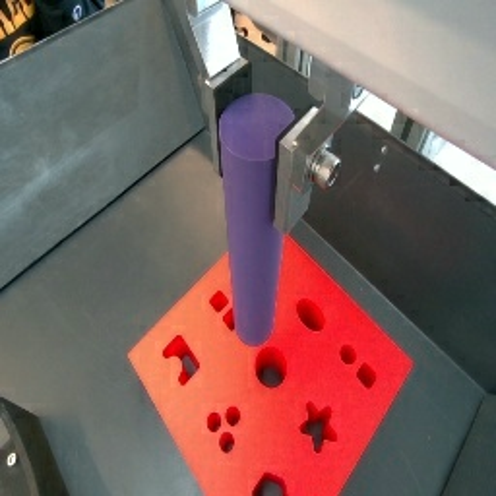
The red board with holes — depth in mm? 313 millimetres.
